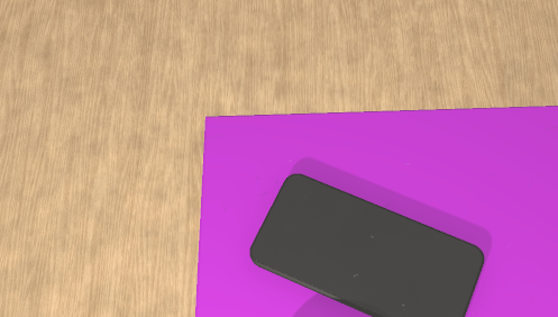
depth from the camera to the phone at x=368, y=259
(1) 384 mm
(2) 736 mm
1

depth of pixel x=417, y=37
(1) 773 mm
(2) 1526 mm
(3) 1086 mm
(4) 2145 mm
2

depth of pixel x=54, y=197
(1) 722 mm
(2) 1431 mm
2

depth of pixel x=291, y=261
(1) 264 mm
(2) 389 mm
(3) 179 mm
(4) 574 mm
2

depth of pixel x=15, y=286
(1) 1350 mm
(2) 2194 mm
1

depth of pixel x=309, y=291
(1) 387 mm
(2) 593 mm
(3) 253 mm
1

